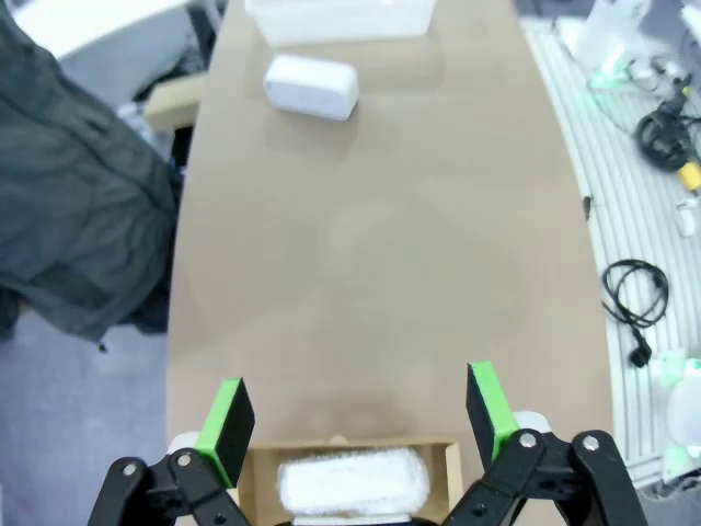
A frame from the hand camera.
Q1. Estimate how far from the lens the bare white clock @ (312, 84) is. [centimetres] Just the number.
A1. 52.1

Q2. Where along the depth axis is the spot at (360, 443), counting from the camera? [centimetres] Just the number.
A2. 39.3

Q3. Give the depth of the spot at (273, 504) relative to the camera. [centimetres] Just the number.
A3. 43.2

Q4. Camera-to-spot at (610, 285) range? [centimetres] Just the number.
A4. 60.4

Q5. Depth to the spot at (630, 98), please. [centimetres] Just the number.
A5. 71.9

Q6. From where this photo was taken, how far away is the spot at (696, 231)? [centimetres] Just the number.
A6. 61.3

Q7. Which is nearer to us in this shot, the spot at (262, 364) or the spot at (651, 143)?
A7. spot at (262, 364)

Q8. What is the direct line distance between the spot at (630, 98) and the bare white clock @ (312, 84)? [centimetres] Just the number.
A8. 75.7

